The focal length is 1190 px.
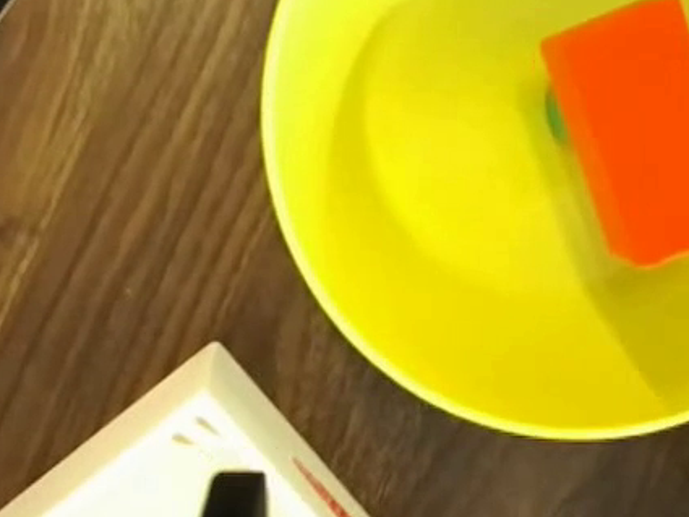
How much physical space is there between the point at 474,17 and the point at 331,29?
0.182 feet

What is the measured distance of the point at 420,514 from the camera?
399 mm

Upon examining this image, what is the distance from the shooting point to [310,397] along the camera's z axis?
1.282ft

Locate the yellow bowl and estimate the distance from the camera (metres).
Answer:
(435, 337), 0.344 metres

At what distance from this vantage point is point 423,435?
1.294 feet

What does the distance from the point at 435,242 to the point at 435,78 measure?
50 mm

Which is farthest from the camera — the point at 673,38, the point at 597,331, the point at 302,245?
the point at 597,331

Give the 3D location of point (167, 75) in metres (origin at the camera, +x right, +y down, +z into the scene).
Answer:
(-0.054, -0.055, 0.372)

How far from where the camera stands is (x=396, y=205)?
0.374 metres

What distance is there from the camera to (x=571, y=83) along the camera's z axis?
29.0 centimetres

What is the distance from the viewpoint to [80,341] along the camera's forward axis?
1.259 ft

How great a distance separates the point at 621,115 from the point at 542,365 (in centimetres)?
9.2

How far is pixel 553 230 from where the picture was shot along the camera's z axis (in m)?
0.380

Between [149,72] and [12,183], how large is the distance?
2.17 inches

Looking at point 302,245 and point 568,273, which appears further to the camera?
point 568,273

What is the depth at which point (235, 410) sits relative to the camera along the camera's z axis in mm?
341

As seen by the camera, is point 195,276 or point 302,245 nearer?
point 302,245

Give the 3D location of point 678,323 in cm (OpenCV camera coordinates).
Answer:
(10.0, 2.0, 35.5)
